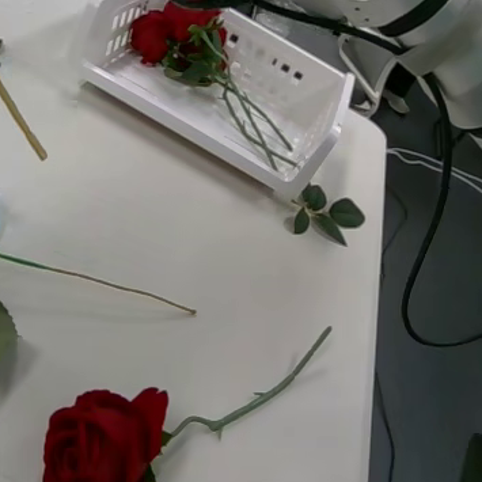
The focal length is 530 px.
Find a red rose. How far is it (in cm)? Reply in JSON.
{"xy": [102, 452], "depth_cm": 33.4}
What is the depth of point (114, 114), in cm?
71.8
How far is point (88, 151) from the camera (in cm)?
64.1
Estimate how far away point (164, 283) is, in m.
0.540
